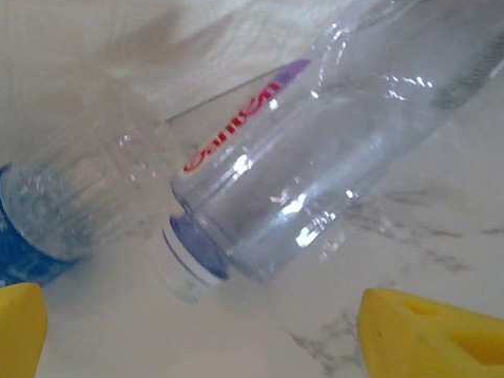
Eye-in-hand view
Operator: The blue-labelled bottle near (x=0, y=228) — depth (m)?
Robot: 0.189 m
Operator: Should the end effector go left or right so it's aligned with the blue-labelled bottle near (x=0, y=228)?
Robot: Left
